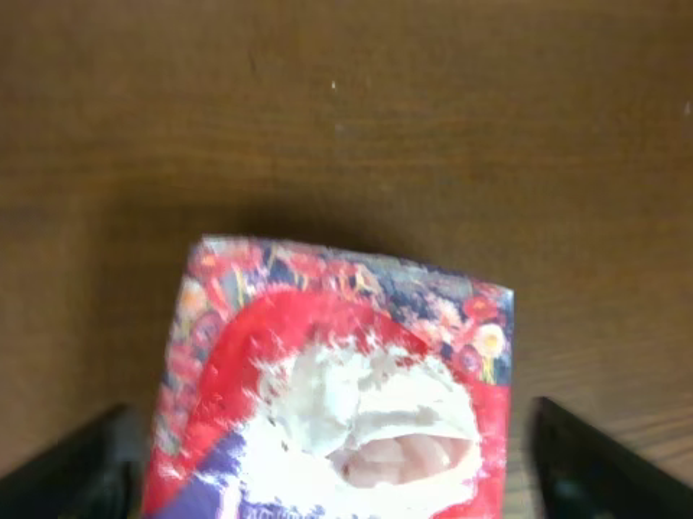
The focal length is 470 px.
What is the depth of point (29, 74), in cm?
19.8
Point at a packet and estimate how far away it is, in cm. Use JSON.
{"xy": [332, 411], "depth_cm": 15.1}
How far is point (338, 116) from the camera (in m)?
0.235
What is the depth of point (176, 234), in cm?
20.7
